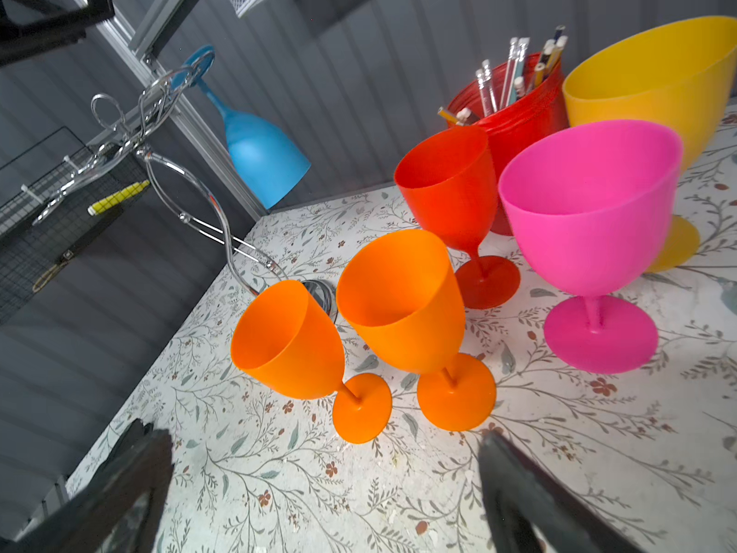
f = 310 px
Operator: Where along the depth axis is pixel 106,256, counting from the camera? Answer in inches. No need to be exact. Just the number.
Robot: 24
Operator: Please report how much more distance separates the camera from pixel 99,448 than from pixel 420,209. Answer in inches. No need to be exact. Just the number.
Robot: 10
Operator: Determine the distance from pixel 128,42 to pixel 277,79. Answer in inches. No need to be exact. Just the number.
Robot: 15
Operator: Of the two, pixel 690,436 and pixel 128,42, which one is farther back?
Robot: pixel 128,42
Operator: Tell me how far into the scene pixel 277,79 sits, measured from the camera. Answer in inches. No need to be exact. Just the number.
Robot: 23
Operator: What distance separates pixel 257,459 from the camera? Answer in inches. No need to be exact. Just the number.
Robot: 15
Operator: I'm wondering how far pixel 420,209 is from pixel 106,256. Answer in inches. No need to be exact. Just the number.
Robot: 27
